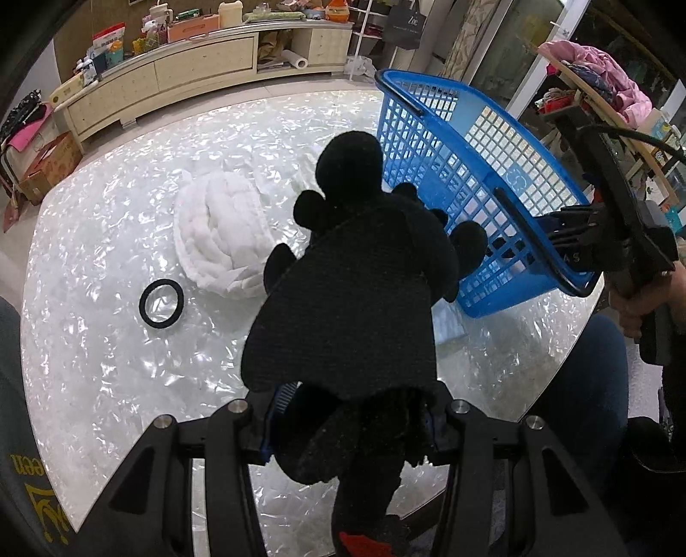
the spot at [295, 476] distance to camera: 0.070 metres.
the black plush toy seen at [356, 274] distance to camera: 0.076 metres.
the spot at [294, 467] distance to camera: 0.069 metres.
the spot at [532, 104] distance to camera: 1.226 metres.
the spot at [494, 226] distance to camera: 0.176 metres.
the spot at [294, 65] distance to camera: 1.156 metres.
